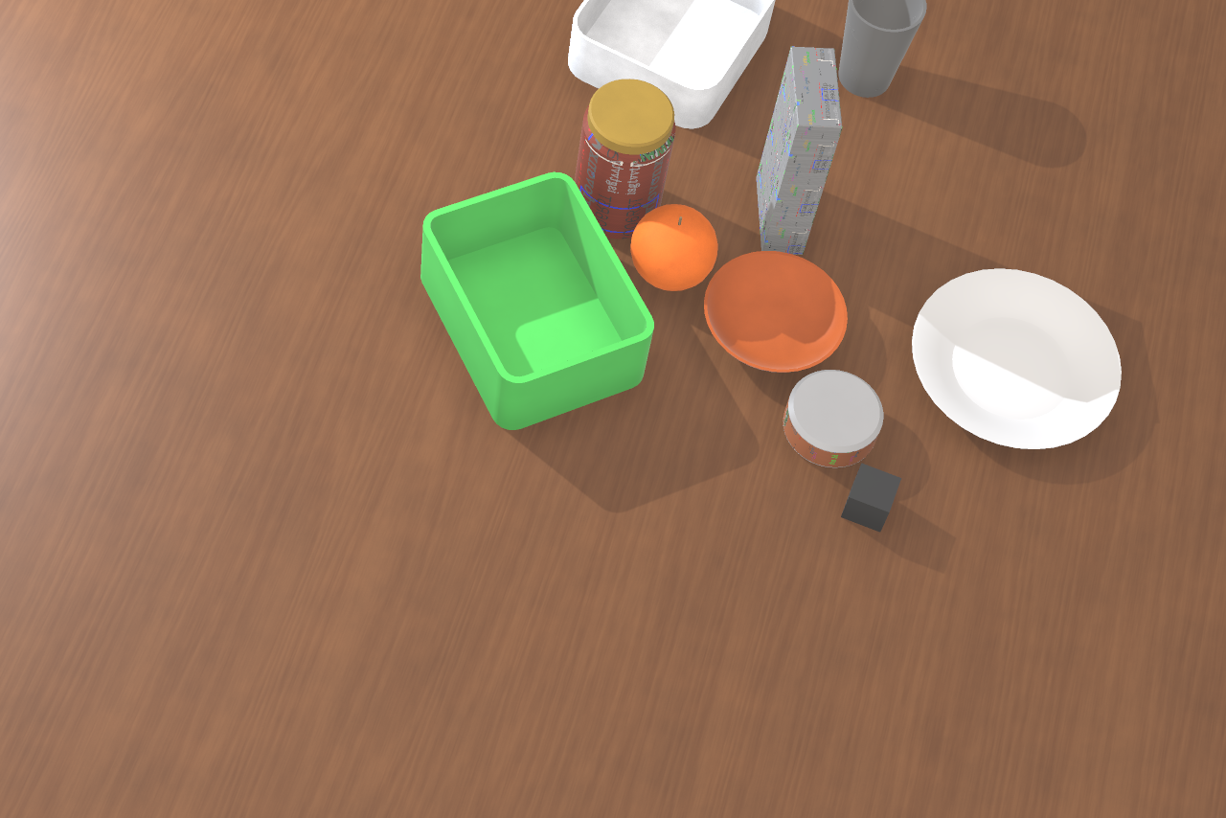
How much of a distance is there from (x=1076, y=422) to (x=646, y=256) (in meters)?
0.41

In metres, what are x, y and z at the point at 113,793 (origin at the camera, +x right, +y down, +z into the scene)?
(-0.390, 0.300, 1.673)

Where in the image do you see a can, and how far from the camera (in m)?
[832, 419], 1.876 m

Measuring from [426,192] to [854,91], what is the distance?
0.44 m

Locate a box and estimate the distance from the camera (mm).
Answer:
[798, 149], 1868 mm

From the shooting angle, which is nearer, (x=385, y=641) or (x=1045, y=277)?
(x=385, y=641)

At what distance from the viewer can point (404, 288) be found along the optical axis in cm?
194.2

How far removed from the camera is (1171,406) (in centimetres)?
196.2

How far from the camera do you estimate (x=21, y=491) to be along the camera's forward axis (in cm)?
179.8

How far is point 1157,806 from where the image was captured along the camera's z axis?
1.76 meters

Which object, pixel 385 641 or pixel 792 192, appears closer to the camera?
pixel 385 641

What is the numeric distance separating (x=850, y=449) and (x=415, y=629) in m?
0.41

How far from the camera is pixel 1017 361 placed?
196.5 centimetres

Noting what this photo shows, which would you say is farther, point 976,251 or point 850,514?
point 976,251

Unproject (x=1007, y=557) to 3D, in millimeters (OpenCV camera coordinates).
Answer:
(342, 129, 1863)

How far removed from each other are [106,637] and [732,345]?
23.79 inches

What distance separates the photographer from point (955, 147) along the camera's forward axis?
82.38 inches

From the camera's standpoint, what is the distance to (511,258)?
196.8 centimetres

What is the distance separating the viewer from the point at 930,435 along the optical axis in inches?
75.57
